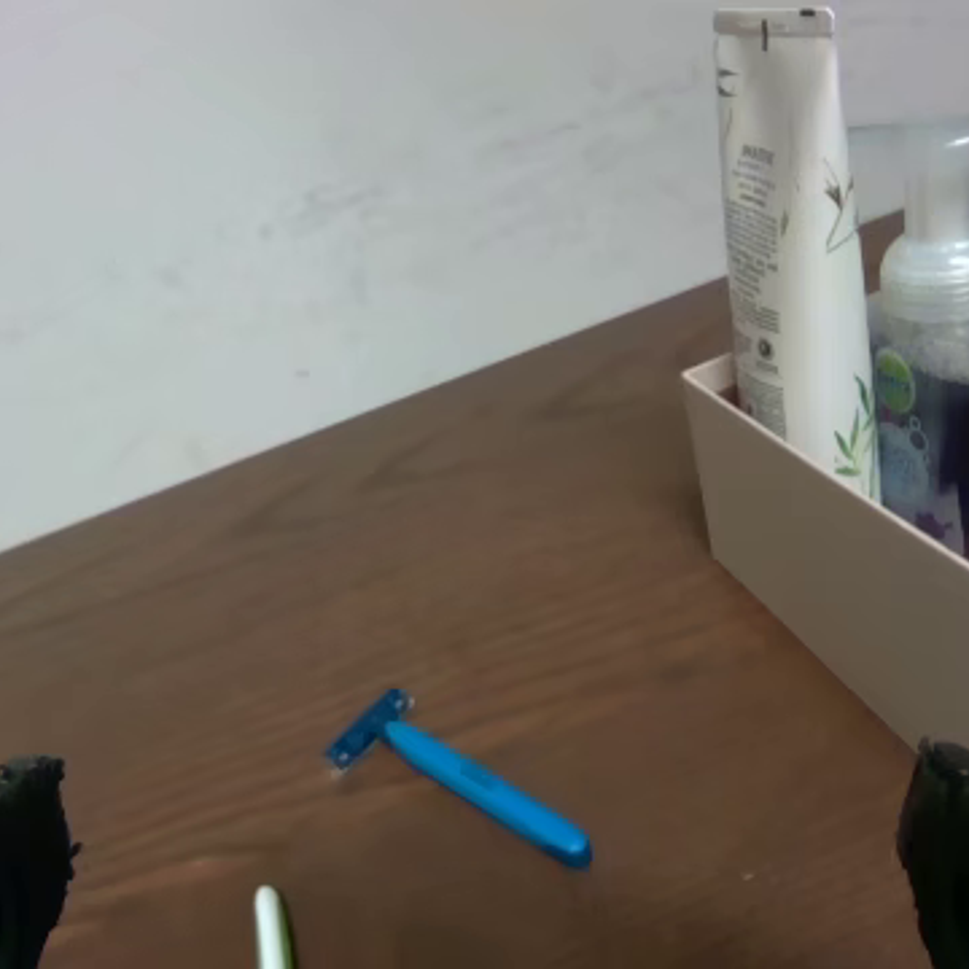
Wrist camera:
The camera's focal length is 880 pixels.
- If the camera had to face the tube squarely, which way would it rotate, right or left?
= right
- Reading the photo right to left like a line of Arabic text, do you come to the tube after or before the photo's centre?
= before
